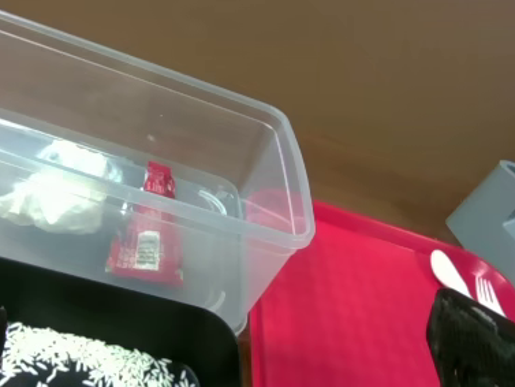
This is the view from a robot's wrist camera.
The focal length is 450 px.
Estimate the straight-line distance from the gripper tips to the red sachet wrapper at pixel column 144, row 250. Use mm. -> It measures 169 mm.
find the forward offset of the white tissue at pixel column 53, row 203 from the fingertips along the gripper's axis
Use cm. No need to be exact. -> 13 cm from the fingertips.
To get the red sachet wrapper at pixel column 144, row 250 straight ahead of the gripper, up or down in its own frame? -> Shift down.
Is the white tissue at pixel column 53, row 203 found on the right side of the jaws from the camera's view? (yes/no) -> No
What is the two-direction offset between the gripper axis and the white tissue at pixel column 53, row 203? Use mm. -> You'd move 89 mm left and 58 mm down.
